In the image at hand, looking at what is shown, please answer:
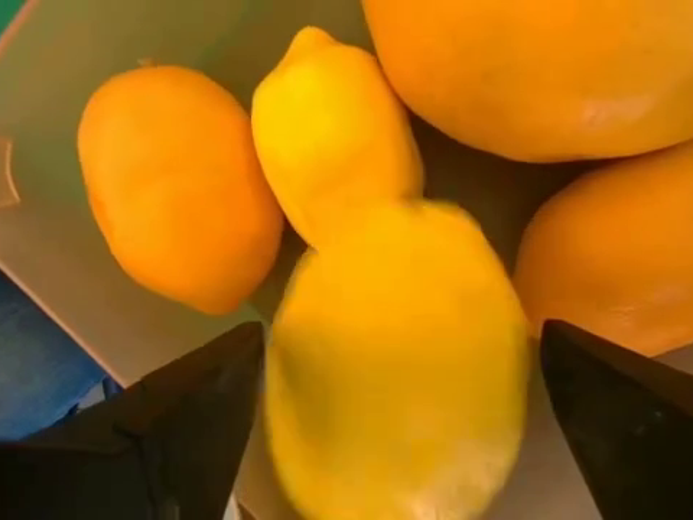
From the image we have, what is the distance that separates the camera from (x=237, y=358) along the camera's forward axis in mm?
87

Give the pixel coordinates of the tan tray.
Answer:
(3, 159)

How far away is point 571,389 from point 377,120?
76 mm

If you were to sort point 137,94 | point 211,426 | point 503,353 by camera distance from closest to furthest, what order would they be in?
point 211,426
point 503,353
point 137,94

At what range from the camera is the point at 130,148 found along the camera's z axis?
132 mm

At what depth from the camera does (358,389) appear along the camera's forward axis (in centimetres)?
9.8

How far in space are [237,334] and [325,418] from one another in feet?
0.086

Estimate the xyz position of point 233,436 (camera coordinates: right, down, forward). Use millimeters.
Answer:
(-21, 32, 87)

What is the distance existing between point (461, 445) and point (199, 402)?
0.054m

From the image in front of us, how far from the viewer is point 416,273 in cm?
10.0

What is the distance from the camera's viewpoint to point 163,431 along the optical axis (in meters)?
0.064

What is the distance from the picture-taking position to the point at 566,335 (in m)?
0.098

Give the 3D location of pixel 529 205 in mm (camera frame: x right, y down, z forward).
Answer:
(61, -18, 155)

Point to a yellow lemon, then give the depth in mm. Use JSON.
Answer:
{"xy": [394, 360], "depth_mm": 97}

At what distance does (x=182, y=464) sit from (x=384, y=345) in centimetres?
4.4

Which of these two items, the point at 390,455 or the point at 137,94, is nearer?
the point at 390,455

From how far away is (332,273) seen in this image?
10.5 centimetres

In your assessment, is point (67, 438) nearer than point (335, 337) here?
Yes

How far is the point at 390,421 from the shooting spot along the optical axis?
9.6 centimetres
